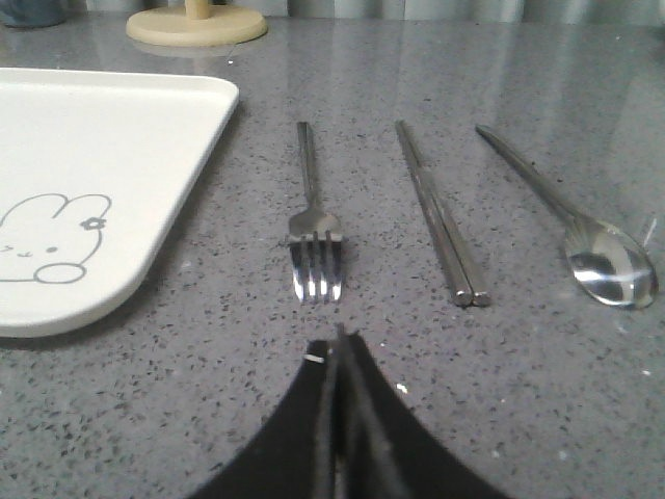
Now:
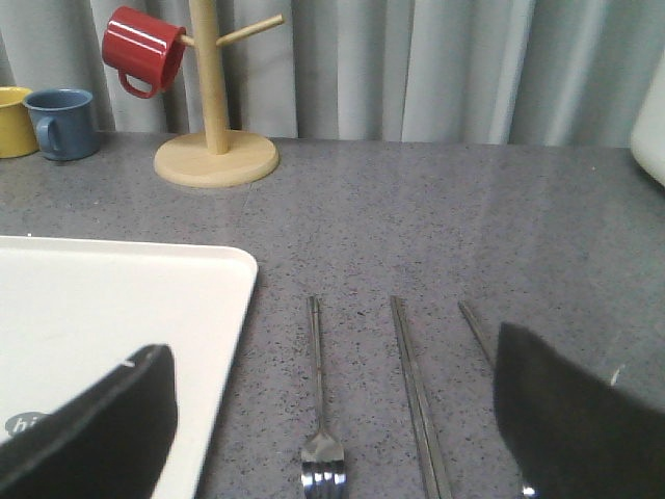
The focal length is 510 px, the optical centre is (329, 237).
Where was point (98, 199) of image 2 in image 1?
[60, 53]
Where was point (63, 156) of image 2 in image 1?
[25, 22]
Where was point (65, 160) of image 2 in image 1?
[27, 27]
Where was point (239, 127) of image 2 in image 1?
[223, 3]
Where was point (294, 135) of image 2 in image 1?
[284, 13]
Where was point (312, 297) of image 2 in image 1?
[303, 123]
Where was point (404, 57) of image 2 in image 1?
out of view
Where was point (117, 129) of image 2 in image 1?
[89, 8]
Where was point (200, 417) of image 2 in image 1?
[164, 209]
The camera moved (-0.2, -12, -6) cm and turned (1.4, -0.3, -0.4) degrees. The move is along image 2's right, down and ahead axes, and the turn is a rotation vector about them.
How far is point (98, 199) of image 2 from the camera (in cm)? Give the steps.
Same point in image 1: (60, 53)
Lens distortion: small
With the camera's turn undone = (60, 53) rotated by (-1.4, 0.3, 0.4) degrees = (67, 66)
Parallax in y = 66 − 199 = -133 px
Pixels from centre = 66 − 237 = -171 px
Depth = (focal length × move down − pixels from centre × move ahead) / parallax = (510 × (-12) − (-171) × (-6)) / (-133) = (-6120 − 1026) / (-133) = -7146 / (-133) = 53.7 cm
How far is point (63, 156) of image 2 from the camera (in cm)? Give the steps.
Same point in image 1: (25, 22)
Lens distortion: small
With the camera's turn undone = (25, 22) rotated by (-1.4, 0.3, 0.4) degrees = (33, 35)
Parallax in y = 35 − 156 = -121 px
Pixels from centre = 35 − 237 = -202 px
Depth = (focal length × move down − pixels from centre × move ahead) / parallax = (510 × (-12) − (-202) × (-6)) / (-121) = (-6120 − 1212) / (-121) = -7332 / (-121) = 60.6 cm
